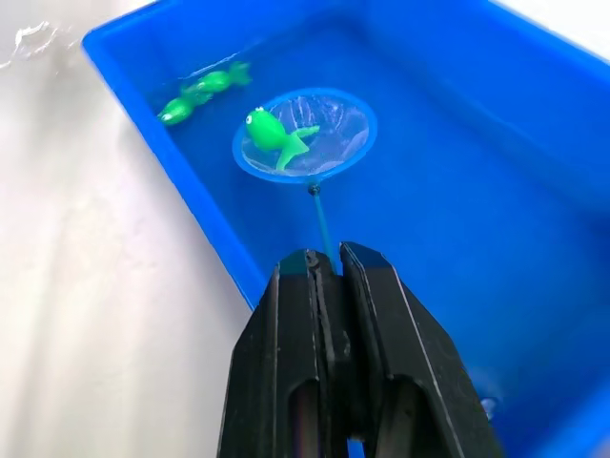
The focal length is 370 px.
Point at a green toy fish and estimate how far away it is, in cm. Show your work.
Pixel: (265, 129)
Edges: (248, 131), (306, 151)
Size in pixels = √((306 − 248)² + (151 − 131)²) = 61 px
Physical size ≈ 3.3 cm
Depth = focal length × physical size ÷ size in pixels = 370 × 3.3 ÷ 61 = 20.0 cm
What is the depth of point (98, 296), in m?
0.212
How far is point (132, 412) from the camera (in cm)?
18.3
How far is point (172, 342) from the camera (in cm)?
20.1
